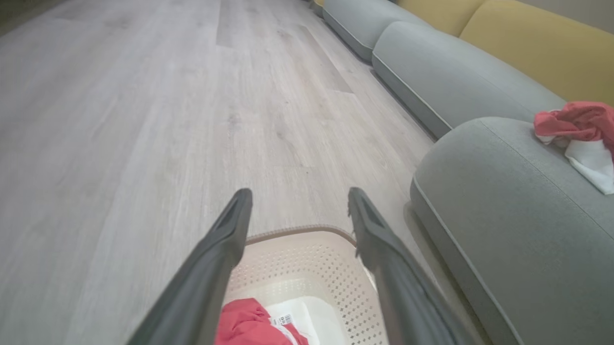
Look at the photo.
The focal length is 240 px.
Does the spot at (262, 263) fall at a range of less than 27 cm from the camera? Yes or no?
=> no
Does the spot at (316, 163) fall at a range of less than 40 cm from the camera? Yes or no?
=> no
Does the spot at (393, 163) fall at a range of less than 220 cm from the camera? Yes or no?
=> yes
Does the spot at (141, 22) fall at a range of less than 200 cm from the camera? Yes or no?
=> yes
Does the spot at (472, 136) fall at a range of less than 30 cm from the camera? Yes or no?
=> no
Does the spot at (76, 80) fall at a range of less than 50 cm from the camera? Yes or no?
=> no
